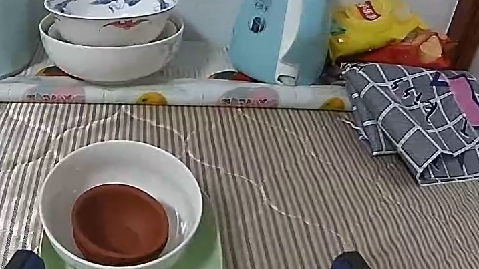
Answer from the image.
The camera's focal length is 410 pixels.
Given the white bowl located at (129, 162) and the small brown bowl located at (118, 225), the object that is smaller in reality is the small brown bowl.
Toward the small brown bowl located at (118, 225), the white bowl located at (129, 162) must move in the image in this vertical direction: down.
